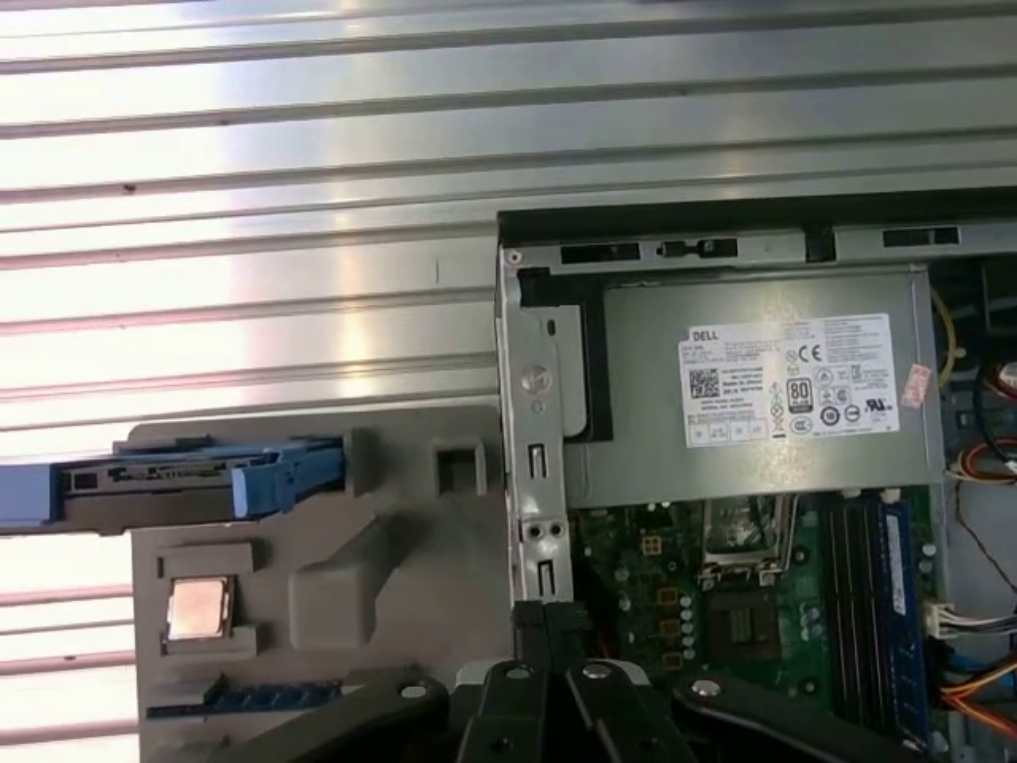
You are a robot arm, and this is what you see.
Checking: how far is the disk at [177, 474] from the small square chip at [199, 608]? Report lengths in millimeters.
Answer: Straight line: 172mm.
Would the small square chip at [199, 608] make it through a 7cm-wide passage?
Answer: Yes.
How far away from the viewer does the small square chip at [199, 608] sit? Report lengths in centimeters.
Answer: Its depth is about 35.3cm.
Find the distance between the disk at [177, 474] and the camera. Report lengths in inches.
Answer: Depth: 8.7in.
